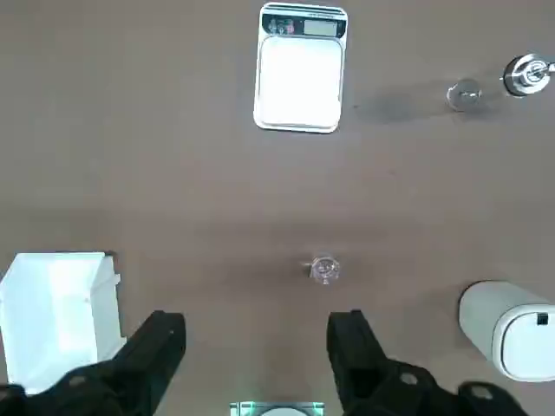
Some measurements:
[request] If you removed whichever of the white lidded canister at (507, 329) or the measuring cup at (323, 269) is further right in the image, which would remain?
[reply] the measuring cup
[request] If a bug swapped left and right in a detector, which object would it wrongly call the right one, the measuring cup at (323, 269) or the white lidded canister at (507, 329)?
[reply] the measuring cup
